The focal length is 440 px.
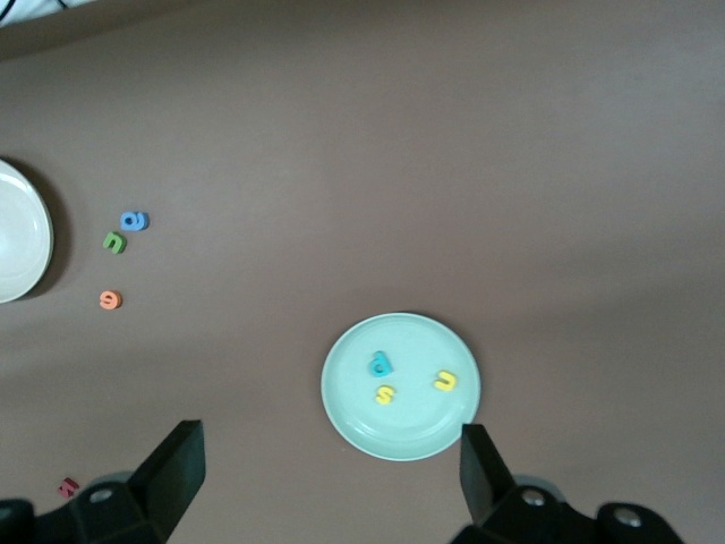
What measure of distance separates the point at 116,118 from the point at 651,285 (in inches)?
27.87

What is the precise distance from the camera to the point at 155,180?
0.572 metres

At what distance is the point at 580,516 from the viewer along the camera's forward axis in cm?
10.6

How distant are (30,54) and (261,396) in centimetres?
54.0

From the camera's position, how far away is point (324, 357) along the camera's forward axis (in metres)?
0.586

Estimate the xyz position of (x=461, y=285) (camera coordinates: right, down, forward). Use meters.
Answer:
(0.121, 0.014, 0.553)

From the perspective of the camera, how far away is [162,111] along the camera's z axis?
1.831 feet

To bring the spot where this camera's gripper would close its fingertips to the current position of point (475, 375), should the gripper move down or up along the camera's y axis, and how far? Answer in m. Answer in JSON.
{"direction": "down", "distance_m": 0.067}

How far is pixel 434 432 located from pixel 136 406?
42.4 cm

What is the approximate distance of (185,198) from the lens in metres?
0.572

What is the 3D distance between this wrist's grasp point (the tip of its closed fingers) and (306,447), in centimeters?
48.7

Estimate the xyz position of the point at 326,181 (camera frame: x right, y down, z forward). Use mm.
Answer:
(-48, -115, 550)

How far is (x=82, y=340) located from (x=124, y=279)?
116 mm

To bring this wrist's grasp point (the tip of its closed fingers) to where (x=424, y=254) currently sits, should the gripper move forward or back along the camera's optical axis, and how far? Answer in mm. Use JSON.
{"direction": "forward", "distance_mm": 388}

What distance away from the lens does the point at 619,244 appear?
526mm

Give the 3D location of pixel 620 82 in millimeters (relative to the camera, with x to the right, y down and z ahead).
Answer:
(293, -220, 499)

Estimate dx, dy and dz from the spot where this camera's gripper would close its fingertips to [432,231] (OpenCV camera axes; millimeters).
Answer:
(94, -112, 383)

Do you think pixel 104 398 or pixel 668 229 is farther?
pixel 104 398

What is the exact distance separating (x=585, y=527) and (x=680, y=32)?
1.931 feet

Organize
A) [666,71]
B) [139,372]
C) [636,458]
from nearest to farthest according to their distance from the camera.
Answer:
[666,71]
[636,458]
[139,372]

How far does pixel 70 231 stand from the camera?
59.5 cm

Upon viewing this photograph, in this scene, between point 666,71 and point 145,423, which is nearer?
point 666,71

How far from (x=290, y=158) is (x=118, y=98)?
0.240 metres

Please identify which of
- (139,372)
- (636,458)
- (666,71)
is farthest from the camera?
(139,372)

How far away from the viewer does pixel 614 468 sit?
1.862 feet

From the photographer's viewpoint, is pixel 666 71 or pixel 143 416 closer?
pixel 666 71

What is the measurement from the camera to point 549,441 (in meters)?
0.571
